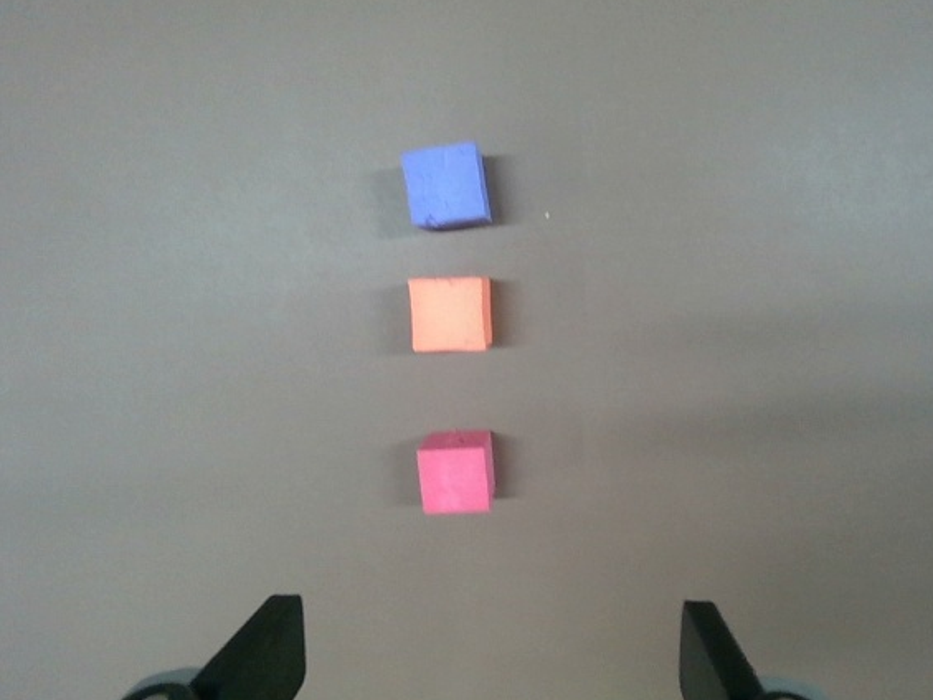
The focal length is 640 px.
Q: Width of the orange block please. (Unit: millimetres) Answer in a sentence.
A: The breadth of the orange block is about 65 mm.
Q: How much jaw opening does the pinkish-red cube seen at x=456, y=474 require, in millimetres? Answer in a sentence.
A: The span of the pinkish-red cube seen at x=456, y=474 from edge to edge is 64 mm.
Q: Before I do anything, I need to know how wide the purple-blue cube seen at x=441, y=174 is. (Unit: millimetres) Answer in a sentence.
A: The physical width of the purple-blue cube seen at x=441, y=174 comes out to 63 mm.
